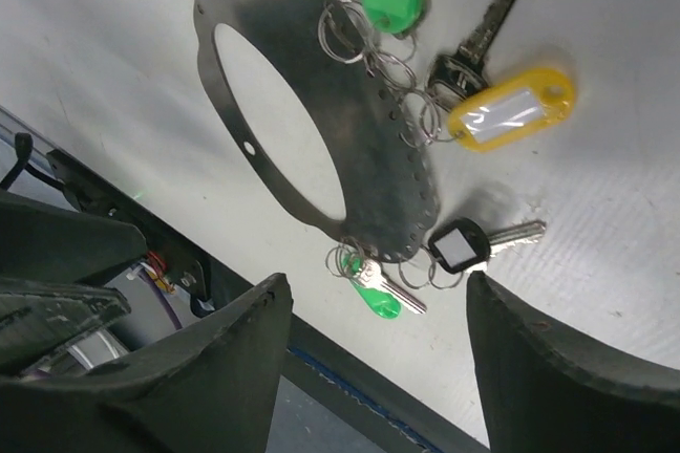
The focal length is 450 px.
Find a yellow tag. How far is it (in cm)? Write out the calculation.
Pixel: (524, 105)
Edges: (451, 134), (572, 84)
Span in pixels = sqrt((572 - 451)**2 + (134 - 84)**2) = 131 px
Physical span ~ 4.8 cm
Depth = focal length * physical span / span in pixels = 450 * 4.8 / 131 = 16.5 cm
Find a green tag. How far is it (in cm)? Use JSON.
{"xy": [404, 0], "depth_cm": 15.9}
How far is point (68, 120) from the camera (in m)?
0.372
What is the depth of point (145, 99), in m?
0.291
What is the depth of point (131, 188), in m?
0.385
